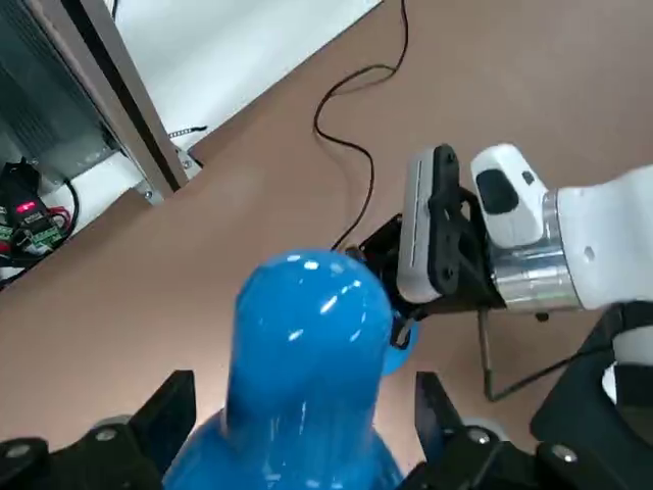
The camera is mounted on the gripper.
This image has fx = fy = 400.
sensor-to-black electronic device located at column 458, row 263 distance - 10.5 in.
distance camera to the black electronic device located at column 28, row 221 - 17.3 in.
